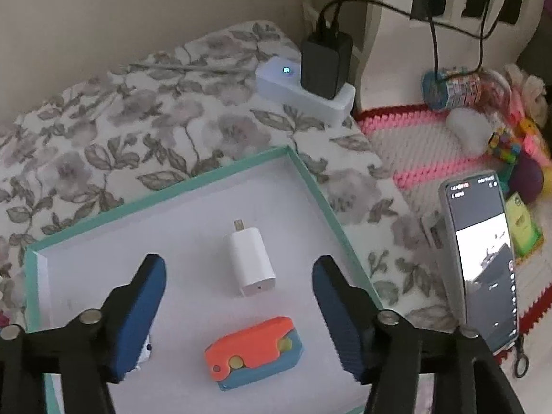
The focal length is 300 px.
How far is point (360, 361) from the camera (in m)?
0.061
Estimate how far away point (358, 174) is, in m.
0.277
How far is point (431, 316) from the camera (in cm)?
19.2
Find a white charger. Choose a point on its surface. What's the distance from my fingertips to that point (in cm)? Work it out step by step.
Where the fingertips would meet: pixel (238, 263), depth ~ 12.9 cm
White charger: pixel (250, 262), depth ~ 20.2 cm
Ahead = object depth - fingertip depth = 20.2 - 12.9 = 7.3 cm
Right of the fingertips ~ 0.9 cm
Down from the fingertips ~ 2.0 cm
Straight-line distance = sqrt(ahead**2 + right**2 + down**2) = sqrt(7.3**2 + 0.9**2 + 2.0**2) = 7.6 cm
